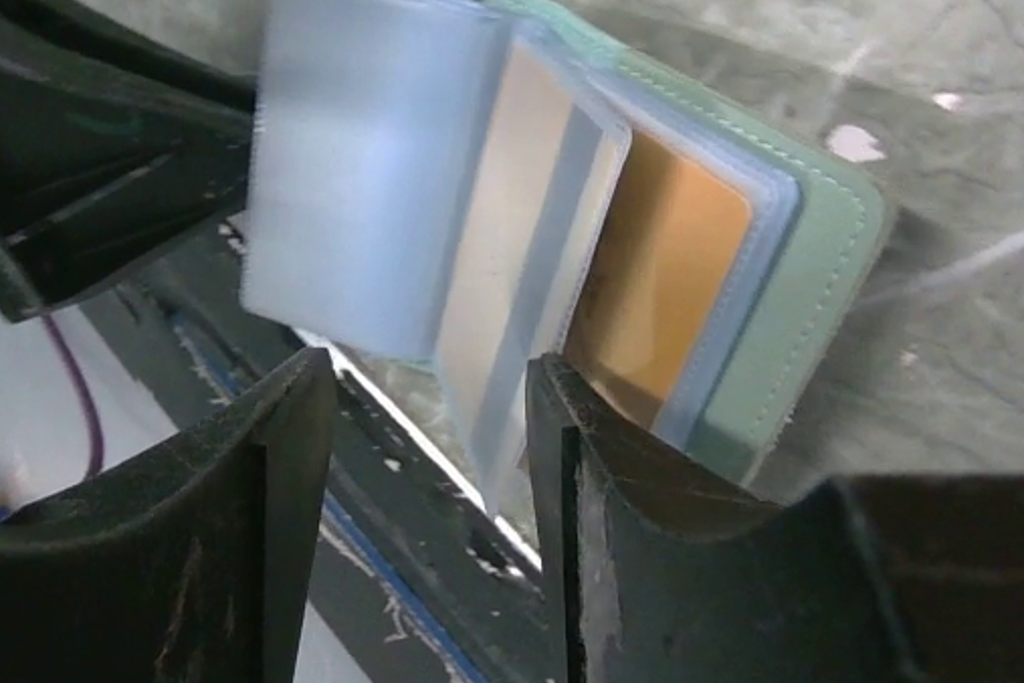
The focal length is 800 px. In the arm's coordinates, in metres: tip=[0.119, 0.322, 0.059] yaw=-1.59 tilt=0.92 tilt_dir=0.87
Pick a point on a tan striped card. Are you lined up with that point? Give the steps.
Tan striped card: at (530, 223)
Going straight down, the gripper lands at: (514, 327)
Error right in the picture ~ 0.000 m
Error up in the picture ~ 0.022 m
Picture right, in the arm's axes = (cos(yaw), sin(yaw)) = (cos(-1.59), sin(-1.59)) = (-0.019, -1.000)
Picture up, in the arm's axes = (-sin(yaw), cos(yaw)) = (1.000, -0.019)
Move = error right * picture right + error up * picture up = 0.000 * (-0.019, -1.000) + 0.022 * (1.000, -0.019) = (0.022, 0.000) m
Target = tip + move = (0.119, 0.322) + (0.022, 0.000) = (0.141, 0.322) m
Distance to move = sqrt(0.022**2 + 0.000**2) = 0.022 m
Lined up (within 0.02 m)? 0.022 >= 0.02, so no
